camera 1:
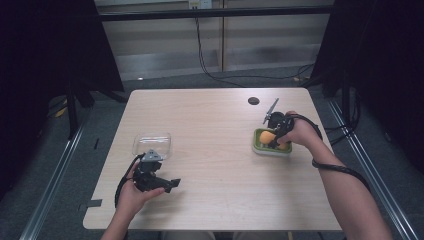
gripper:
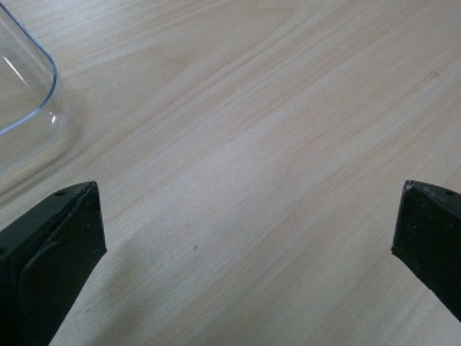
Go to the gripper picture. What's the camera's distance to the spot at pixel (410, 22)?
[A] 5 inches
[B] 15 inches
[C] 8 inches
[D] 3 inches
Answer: [C]
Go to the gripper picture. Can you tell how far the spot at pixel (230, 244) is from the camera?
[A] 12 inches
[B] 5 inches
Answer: [B]
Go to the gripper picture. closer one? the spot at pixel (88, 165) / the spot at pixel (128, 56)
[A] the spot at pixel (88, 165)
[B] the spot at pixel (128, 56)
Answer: [A]
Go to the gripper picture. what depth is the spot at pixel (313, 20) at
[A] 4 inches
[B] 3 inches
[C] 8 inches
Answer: [C]
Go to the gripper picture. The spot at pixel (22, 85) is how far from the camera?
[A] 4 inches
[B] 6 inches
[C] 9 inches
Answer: [B]
